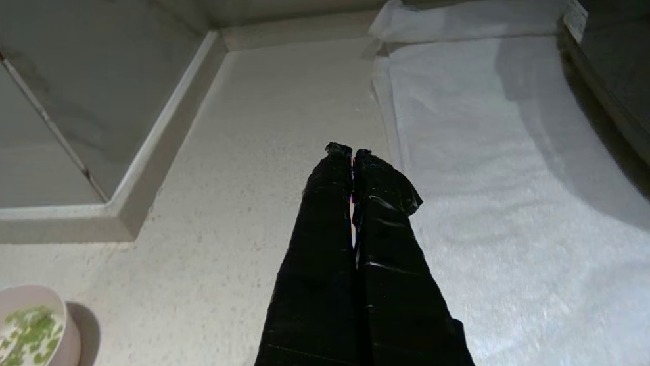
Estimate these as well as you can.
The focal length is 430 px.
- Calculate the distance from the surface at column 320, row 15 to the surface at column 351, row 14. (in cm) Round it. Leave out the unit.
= 5
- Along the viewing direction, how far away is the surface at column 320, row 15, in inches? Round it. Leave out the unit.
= 27
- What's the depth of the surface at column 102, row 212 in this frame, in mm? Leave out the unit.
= 417
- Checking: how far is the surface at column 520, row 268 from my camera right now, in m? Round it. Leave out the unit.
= 0.33
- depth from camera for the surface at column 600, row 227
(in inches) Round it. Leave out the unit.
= 14
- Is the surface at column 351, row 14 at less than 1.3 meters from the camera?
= yes
